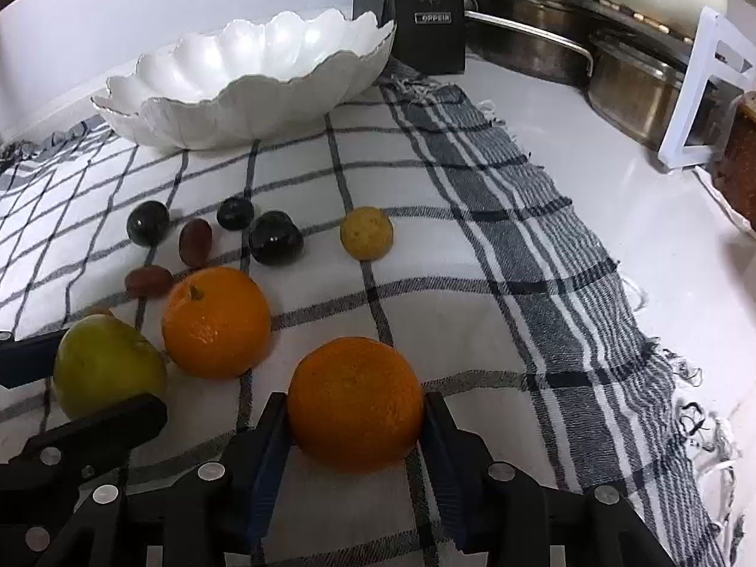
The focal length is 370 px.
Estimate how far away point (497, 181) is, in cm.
21.6
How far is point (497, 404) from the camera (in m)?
0.14
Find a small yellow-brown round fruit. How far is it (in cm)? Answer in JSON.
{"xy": [366, 233], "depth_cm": 17.2}
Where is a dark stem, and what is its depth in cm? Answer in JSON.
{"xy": [196, 293], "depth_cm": 12.9}
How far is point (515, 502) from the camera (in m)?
0.06
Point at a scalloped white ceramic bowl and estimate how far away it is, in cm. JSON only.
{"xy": [242, 123], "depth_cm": 22.1}
